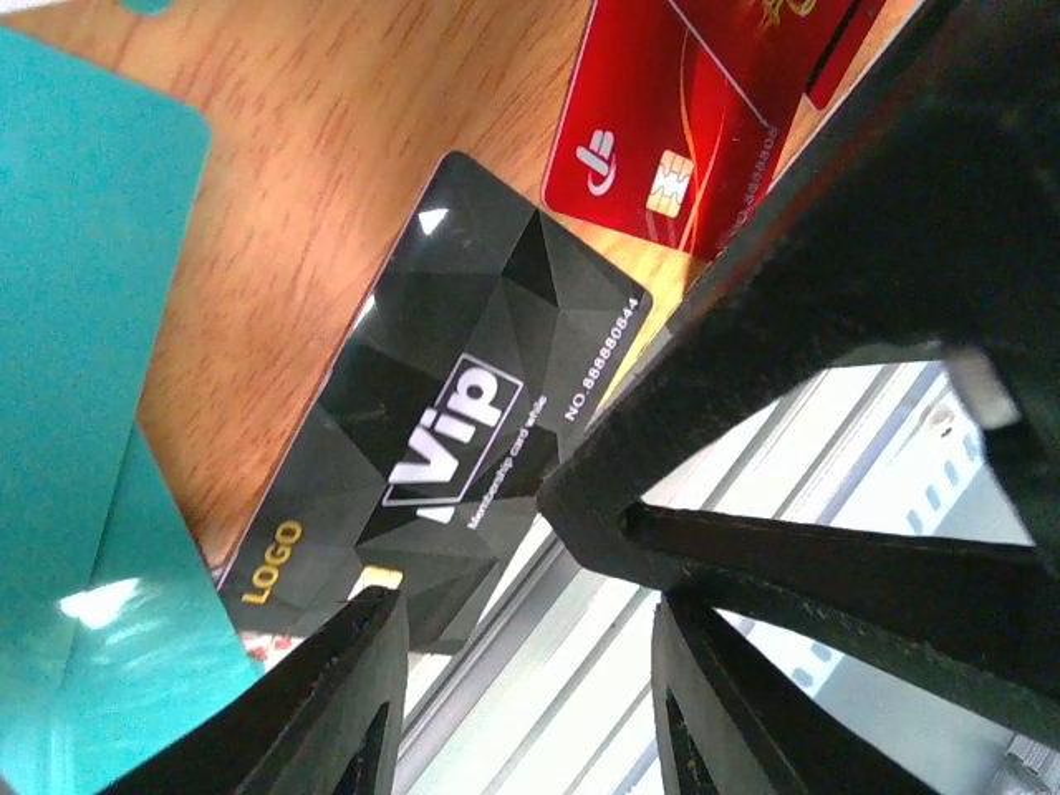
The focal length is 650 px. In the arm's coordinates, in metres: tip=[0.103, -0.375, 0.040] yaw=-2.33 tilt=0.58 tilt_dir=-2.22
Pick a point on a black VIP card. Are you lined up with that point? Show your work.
Black VIP card: at (476, 365)
Where the gripper would land: (435, 519)
Gap right in the image: about 0.009 m
Gap up in the image: about 0.029 m
Image right, in the arm's axes = (cos(yaw), sin(yaw)) = (cos(-2.33), sin(-2.33)) = (-0.688, -0.725)
Image up, in the arm's axes = (-sin(yaw), cos(yaw)) = (0.725, -0.688)
Move = gap right * image right + gap up * image up = 0.009 * (-0.688, -0.725) + 0.029 * (0.725, -0.688) = (0.015, -0.026) m
Target = tip + move = (0.103, -0.375) + (0.015, -0.026) = (0.118, -0.401) m
Distance to move = sqrt(0.015^2 + (-0.026)^2) = 0.030 m
Lined up (within 0.02 m)? 0.030 >= 0.02, so no
